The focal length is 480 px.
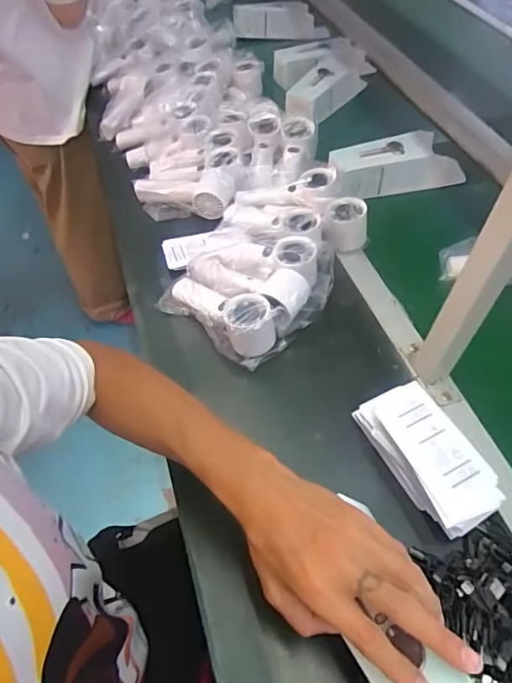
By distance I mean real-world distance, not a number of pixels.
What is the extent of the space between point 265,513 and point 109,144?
2.604 ft

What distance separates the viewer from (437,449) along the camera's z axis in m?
0.458

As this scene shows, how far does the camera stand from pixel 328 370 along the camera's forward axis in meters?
0.596

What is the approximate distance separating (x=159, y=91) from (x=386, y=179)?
1.557ft

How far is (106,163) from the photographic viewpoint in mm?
874

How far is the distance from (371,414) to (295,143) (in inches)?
20.48

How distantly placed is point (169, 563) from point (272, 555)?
52.0 centimetres

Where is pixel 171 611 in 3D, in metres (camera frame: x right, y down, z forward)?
(-0.130, 0.416, 0.737)

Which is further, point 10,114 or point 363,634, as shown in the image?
point 10,114

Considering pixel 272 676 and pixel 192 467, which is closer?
pixel 192 467

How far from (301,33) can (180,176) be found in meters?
0.731

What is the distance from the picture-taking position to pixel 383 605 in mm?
285

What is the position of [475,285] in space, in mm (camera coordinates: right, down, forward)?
(215, -55, 469)

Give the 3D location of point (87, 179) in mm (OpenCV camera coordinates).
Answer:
(-383, -370, 1088)

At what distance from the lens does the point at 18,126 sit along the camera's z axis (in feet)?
3.347

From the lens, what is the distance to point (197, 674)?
681 millimetres

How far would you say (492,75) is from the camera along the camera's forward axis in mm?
1478

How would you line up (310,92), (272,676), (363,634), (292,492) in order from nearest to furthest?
1. (363,634)
2. (292,492)
3. (272,676)
4. (310,92)

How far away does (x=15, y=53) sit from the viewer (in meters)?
0.898

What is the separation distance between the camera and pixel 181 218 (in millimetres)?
766

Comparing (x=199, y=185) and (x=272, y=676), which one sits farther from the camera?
(x=199, y=185)

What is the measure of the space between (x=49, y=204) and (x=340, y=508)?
1143 mm

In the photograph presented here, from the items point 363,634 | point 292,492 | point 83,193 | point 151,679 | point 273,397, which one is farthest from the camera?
point 83,193
